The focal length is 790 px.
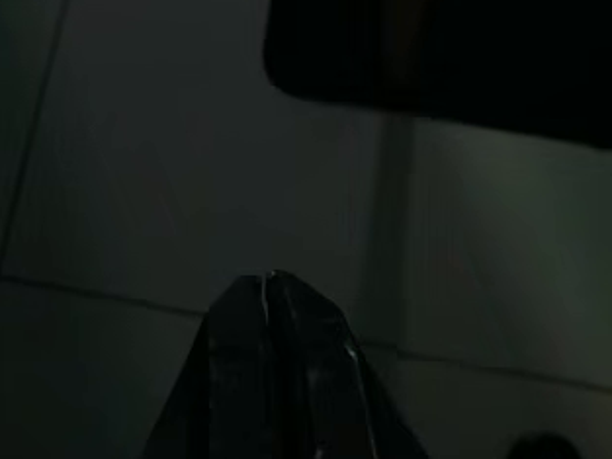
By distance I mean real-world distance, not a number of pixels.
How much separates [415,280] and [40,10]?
0.472 metres

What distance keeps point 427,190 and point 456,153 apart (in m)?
0.052

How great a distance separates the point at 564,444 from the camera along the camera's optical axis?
72.9cm

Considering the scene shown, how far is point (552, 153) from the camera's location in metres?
0.826

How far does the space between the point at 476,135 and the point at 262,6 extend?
0.258 metres

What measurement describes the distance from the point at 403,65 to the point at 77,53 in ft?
1.081

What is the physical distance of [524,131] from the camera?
82.4 cm

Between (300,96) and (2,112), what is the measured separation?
300mm

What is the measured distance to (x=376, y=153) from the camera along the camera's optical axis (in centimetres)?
79.4

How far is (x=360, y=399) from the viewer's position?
0.082 m

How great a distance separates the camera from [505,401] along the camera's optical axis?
2.452 ft

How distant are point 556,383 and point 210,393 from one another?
28.95 inches

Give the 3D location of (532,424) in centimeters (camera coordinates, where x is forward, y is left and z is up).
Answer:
(74.6, -20.5, -17.9)

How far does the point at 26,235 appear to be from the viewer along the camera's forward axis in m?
0.717

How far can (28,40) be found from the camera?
0.772 m

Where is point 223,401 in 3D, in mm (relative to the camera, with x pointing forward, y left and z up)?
(76, 8, -17)

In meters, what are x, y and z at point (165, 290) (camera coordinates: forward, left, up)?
(0.723, 0.133, -0.057)

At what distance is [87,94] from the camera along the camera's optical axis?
30.10 inches
